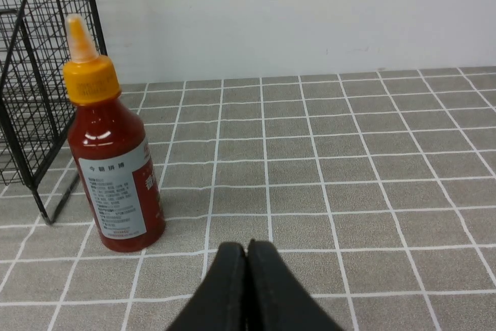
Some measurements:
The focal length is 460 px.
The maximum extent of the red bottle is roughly 17.4 centimetres.
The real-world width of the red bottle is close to 5.1 centimetres.
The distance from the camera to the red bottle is 30.5 centimetres.
